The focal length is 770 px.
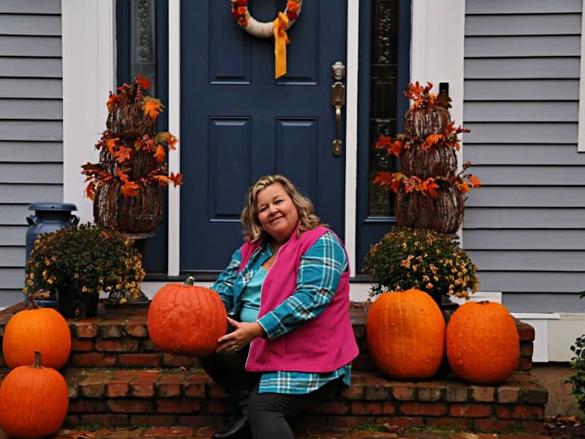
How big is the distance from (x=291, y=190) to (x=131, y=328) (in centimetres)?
111

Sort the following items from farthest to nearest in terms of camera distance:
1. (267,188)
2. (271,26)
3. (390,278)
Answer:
(271,26), (390,278), (267,188)

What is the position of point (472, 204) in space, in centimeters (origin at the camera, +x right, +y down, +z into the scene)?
(102, -8, 435)

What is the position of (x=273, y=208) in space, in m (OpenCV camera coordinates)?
(-0.08, -0.04, 3.03)

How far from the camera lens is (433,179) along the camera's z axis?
403 cm

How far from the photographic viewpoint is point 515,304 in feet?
14.4

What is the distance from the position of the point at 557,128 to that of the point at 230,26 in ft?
6.45

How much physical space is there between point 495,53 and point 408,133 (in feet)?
2.37

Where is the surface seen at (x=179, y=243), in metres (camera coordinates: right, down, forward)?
(-0.66, 0.14, 4.50)

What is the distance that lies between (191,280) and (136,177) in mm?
1270

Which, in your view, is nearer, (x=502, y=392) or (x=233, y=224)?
(x=502, y=392)

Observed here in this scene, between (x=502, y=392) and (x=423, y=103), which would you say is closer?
(x=502, y=392)

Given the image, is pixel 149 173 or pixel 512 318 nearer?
pixel 512 318

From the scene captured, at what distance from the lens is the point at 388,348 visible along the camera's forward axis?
133 inches

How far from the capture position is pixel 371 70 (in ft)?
14.8

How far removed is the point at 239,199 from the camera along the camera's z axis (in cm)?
454

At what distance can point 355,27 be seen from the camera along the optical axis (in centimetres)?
442

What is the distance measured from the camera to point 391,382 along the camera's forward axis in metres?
3.43

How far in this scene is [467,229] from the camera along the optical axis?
4357 millimetres

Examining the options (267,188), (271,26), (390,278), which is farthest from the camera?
(271,26)

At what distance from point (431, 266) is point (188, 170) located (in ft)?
5.36

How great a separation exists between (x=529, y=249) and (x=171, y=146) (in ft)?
6.85

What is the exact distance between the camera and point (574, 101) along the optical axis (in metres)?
4.32
